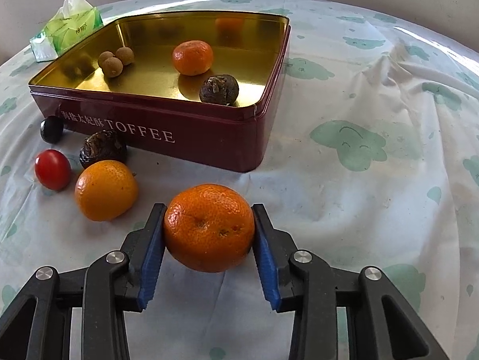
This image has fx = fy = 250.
Poking the dark wrinkled fruit seen at 102,145 so it drifts toward the large orange seen at 209,221: right or left side, as the camera sees it?
=> Left
For an observer opposite the camera and looking at it, does the large orange seen at 209,221 appear to the left of the dark wrinkled fruit seen at 102,145?
=> Yes
In a depth map from this camera where larger values mean farther, would the dark wrinkled fruit seen at 102,145 have a larger value than the large orange seen at 209,221?
=> Yes
